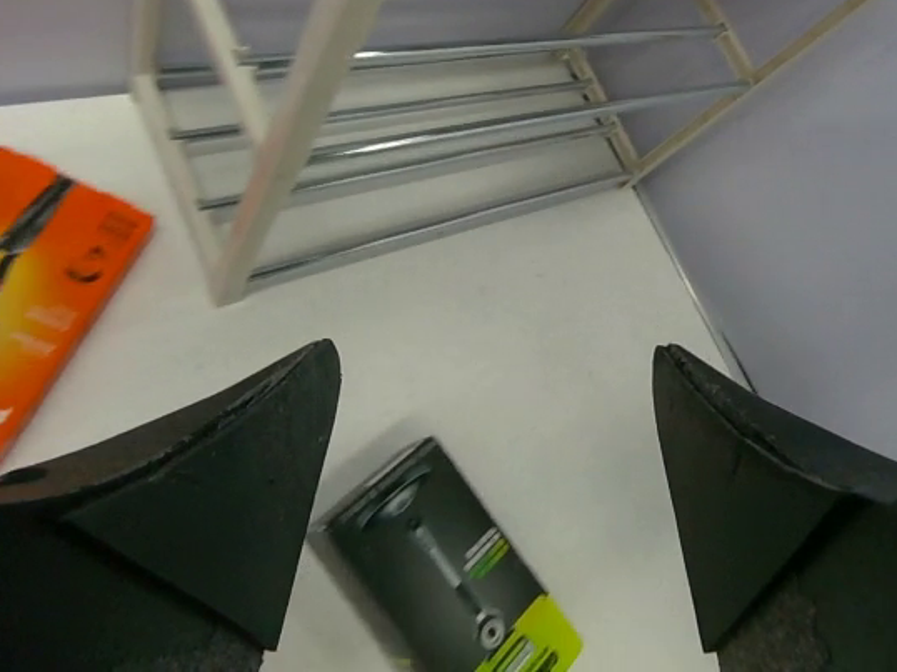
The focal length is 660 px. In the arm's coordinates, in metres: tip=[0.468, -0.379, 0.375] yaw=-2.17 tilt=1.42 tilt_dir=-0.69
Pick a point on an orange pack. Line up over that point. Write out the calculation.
Orange pack: pixel (65, 239)
Spot straight below the gripper: (227, 536)
Offset right in the image: about -0.139 m
Offset up in the image: about 0.158 m
Image right, in the arm's axes = (cos(yaw), sin(yaw)) = (cos(-2.17), sin(-2.17)) = (-0.564, -0.826)
Image up, in the arm's axes = (-sin(yaw), cos(yaw)) = (0.826, -0.564)
Move = offset right * image right + offset up * image up = -0.139 * (-0.564, -0.826) + 0.158 * (0.826, -0.564) = (0.209, 0.026) m
New position = tip + move = (0.468, -0.379) + (0.209, 0.026) = (0.677, -0.353) m
Length of the move = sqrt(0.209^2 + 0.026^2) = 0.211 m
Lined up already (within 0.02 m)? 0.211 >= 0.02, so no
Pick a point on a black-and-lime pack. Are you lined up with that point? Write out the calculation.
Black-and-lime pack: pixel (410, 546)
Spot straight below the gripper: (227, 536)
Offset right in the image: about 0.102 m
Offset up in the image: about -0.003 m
Image right, in the arm's axes = (cos(yaw), sin(yaw)) = (cos(-2.17), sin(-2.17)) = (-0.564, -0.826)
Image up, in the arm's axes = (-sin(yaw), cos(yaw)) = (0.826, -0.564)
Move = offset right * image right + offset up * image up = 0.102 * (-0.564, -0.826) + (-0.003) * (0.826, -0.564) = (-0.060, -0.083) m
New position = tip + move = (0.468, -0.379) + (-0.060, -0.083) = (0.408, -0.462) m
Length of the move = sqrt((-0.060)^2 + (-0.083)^2) = 0.102 m
Lined up (within 0.02 m)? 0.102 >= 0.02, so no
